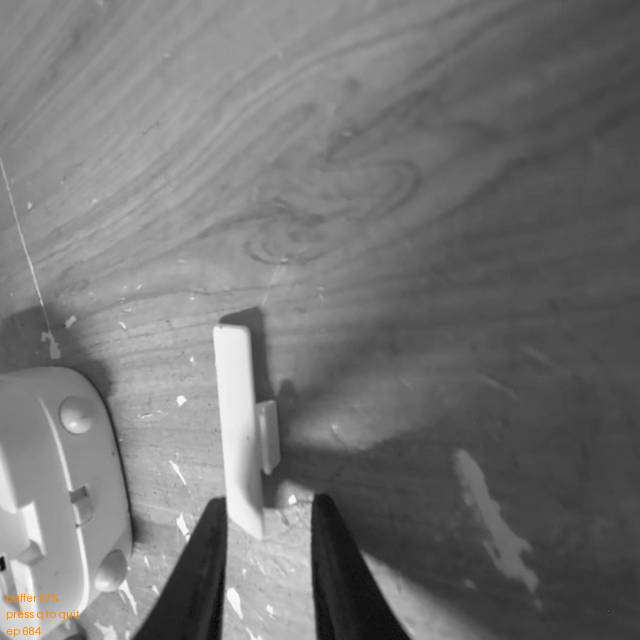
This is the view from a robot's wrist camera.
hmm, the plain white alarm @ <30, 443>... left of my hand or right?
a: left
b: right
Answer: a
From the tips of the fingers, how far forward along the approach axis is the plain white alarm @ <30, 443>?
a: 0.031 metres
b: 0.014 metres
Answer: a
